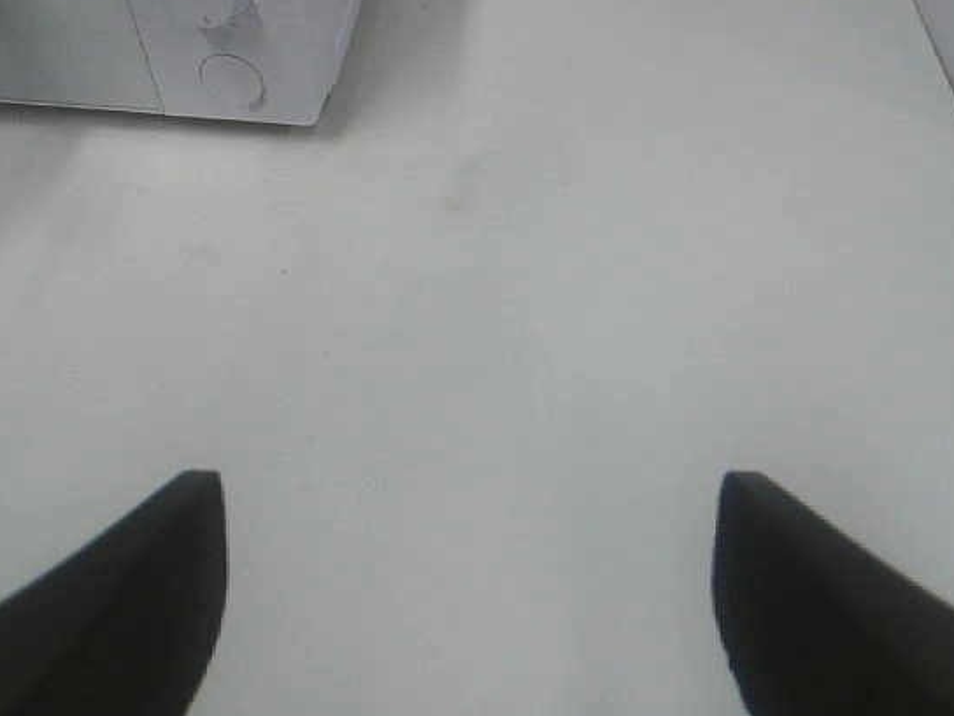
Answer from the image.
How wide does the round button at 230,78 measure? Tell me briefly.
Somewhere near 1.4 inches.
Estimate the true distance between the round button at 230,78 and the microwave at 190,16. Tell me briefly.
approx 2.0 inches
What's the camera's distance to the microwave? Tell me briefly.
Approximately 17.7 inches.
